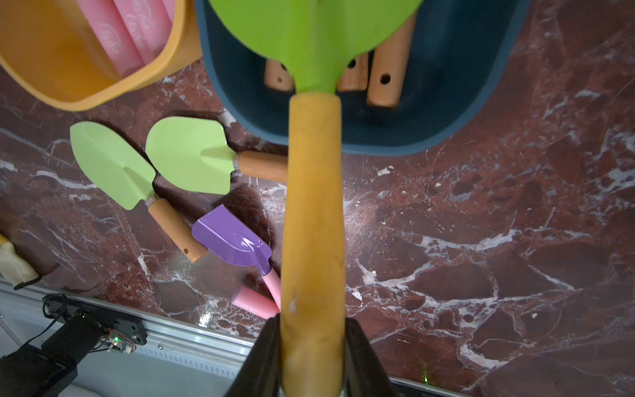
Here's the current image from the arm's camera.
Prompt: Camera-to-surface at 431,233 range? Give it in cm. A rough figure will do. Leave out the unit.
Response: 23

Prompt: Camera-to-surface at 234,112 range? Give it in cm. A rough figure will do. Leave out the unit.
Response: 14

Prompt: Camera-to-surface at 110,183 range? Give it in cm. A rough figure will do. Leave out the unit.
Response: 27

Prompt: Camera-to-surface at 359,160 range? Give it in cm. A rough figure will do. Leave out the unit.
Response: 21

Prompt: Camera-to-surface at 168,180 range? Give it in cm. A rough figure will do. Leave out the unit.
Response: 25

